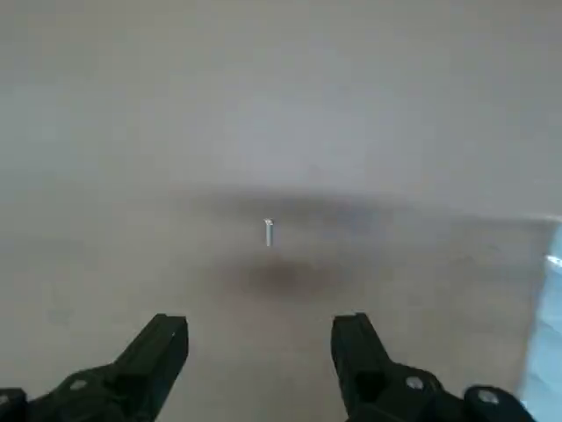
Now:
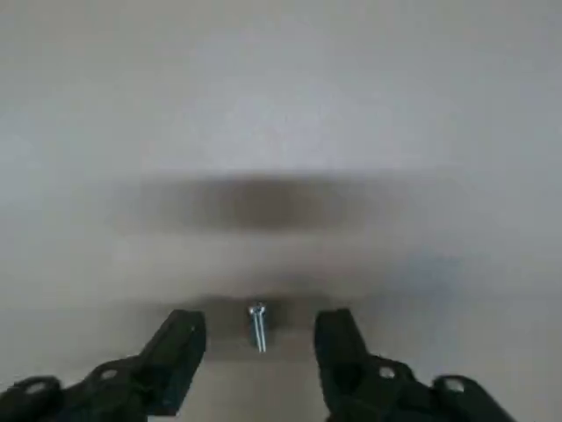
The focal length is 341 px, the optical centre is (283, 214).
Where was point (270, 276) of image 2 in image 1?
[273, 203]
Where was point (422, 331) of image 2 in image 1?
[346, 241]
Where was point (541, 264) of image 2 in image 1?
[409, 213]
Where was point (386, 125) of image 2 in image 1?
[338, 135]
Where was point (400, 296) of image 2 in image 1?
[337, 221]
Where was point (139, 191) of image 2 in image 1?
[214, 153]
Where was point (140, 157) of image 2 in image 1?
[216, 137]
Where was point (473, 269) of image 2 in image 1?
[375, 212]
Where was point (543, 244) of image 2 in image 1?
[411, 203]
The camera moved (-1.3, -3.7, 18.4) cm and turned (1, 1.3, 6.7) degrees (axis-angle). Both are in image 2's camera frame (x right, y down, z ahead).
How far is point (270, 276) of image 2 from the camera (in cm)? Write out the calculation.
Match in image 1: (273, 203)
Lens distortion: small
Corrected for the turn = (273, 203) rotated by (-1, -1.3, -6.7) degrees = (264, 211)
Parallax in y = 211 - 276 = -65 px
Pixels from centre = 211 - 214 = -3 px
Depth = (focal length * move down - pixels from centre * move ahead) / parallax = (341 * (-3.7) - (-3) * 18.4) / (-65) = (-1261.7 - (-55.2)) / (-65) = -1206.5 / (-65) = 18.6 cm
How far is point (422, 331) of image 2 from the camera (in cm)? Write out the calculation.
Match in image 1: (346, 241)
Lens distortion: small
Corrected for the turn = (346, 241) rotated by (-1, -1.3, -6.7) degrees = (341, 240)
Parallax in y = 240 - 331 = -91 px
Pixels from centre = 240 - 214 = 26 px
Depth = (focal length * move down - pixels from centre * move ahead) / parallax = (341 * (-3.7) - 26 * 18.4) / (-91) = (-1261.7 - 478.4) / (-91) = -1740.1 / (-91) = 19.1 cm
